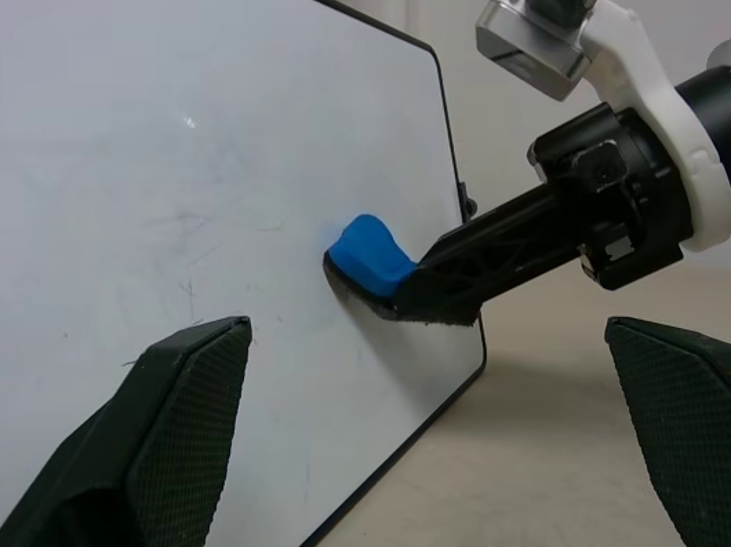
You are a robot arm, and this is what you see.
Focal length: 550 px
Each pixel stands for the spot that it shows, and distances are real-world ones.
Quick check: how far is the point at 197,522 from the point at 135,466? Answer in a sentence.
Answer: It's about 2.2 cm.
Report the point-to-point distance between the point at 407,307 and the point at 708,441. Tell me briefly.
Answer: Best guess: 13.8 cm.
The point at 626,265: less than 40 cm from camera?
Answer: Yes.
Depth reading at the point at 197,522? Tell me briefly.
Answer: 7.7 cm or so.
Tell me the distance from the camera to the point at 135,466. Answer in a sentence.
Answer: I'd say 6.0 cm.
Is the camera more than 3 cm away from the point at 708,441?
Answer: Yes.
